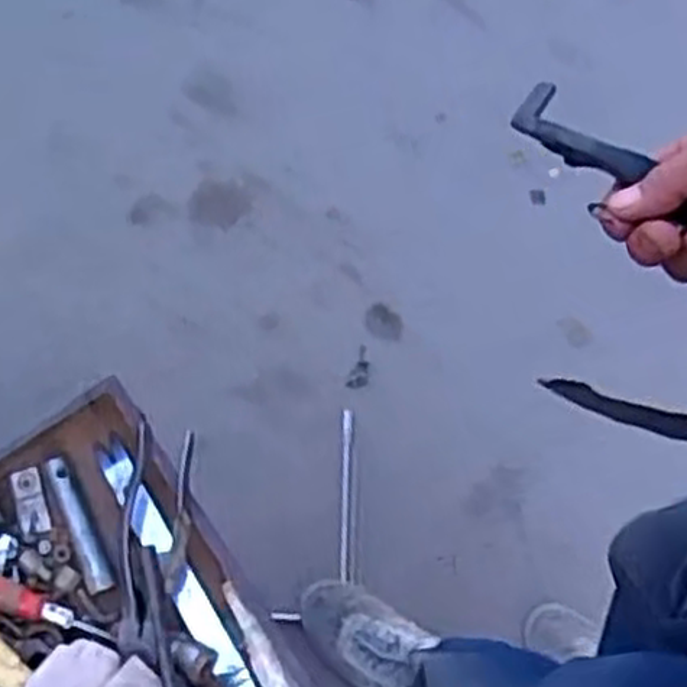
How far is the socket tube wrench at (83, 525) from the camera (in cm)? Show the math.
Edges: (53, 457), (103, 593)
Actual size across the view ~ 10.1 cm
Apparent size = sqrt((103 - 53)**2 + (593 - 457)**2) = 145 px
Focal length ~ 1010 px
Distance = focal length * actual size / apparent size = 1010 * 10.1 / 145 = 70.4 cm
